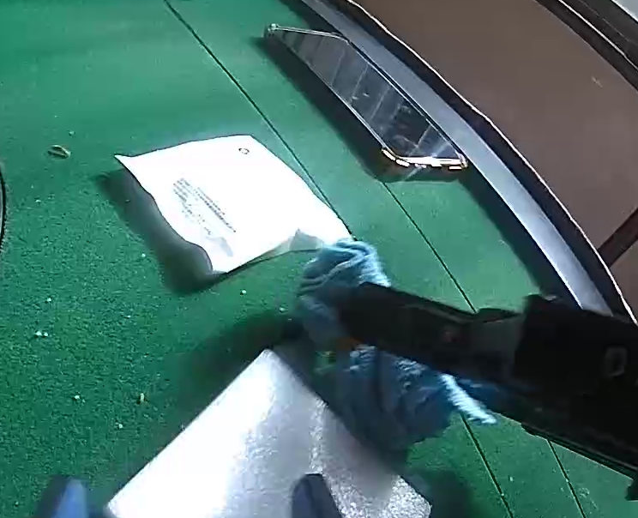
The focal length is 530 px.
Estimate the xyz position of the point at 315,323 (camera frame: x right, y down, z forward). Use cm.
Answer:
(-0.1, 2.1, 17.2)

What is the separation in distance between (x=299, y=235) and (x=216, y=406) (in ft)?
0.334

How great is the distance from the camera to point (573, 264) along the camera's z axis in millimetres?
327

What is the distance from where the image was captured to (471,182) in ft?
1.114

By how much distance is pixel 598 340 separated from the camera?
0.099m

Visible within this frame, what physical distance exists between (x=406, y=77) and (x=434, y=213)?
0.527ft

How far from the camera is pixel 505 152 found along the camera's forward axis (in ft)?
1.231

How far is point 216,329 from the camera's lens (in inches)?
7.24

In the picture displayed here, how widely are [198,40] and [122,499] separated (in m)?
0.299

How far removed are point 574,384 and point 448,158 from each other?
25.0cm

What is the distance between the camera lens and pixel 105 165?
8.51 inches

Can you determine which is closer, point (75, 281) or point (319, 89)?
point (75, 281)

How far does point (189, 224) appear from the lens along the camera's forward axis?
205 millimetres

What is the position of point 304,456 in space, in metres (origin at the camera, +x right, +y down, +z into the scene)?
(-0.003, 0.057, 0.148)

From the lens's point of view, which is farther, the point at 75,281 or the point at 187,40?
the point at 187,40

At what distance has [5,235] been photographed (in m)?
0.172

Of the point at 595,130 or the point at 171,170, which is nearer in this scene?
the point at 171,170
